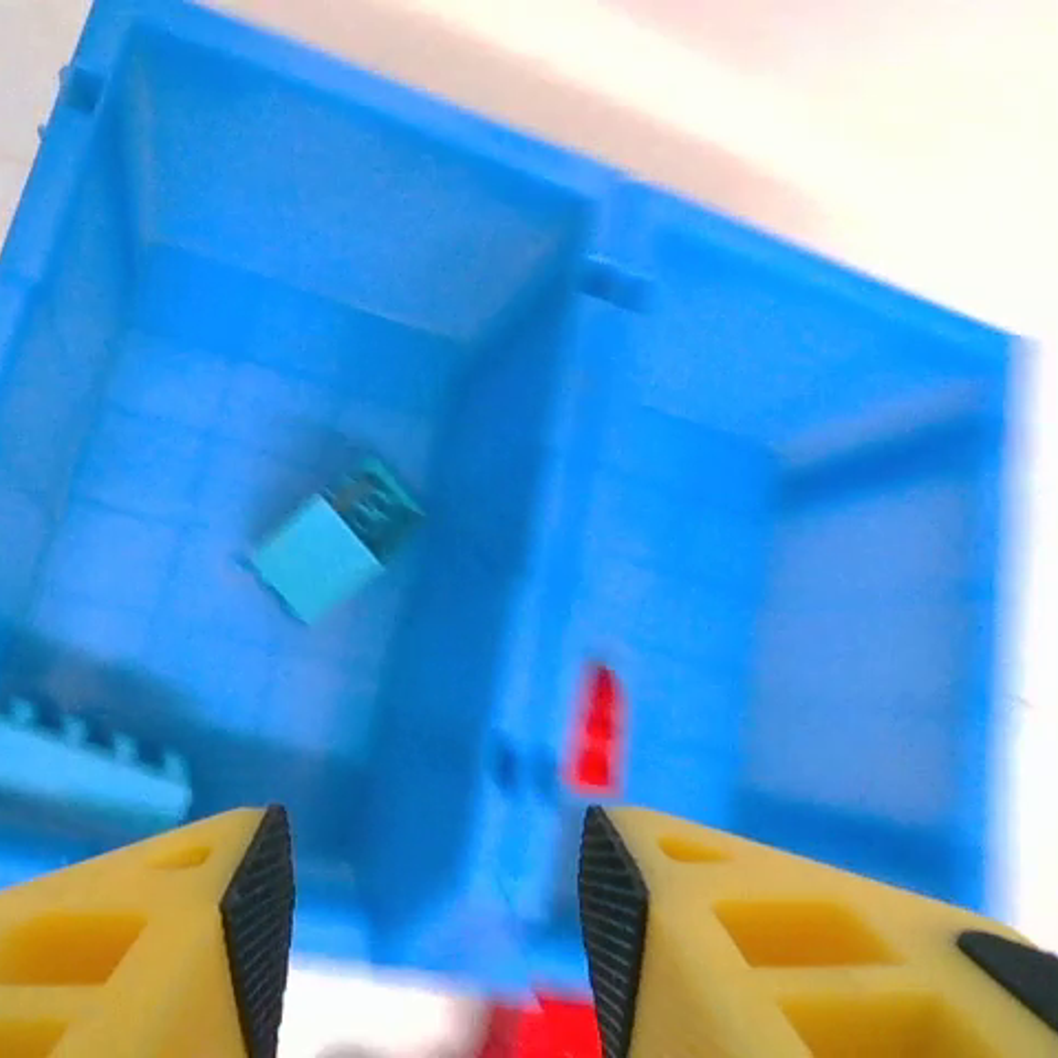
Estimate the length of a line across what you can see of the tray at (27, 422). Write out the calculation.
Physical size ≈ 24.0 cm
Edge pixels: (357, 964), (645, 184)
Size in the image = √((645 − 357)² + (964 − 184)²) = 831 px
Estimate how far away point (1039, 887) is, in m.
0.391
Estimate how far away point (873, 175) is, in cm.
42.5
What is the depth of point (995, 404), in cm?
28.2
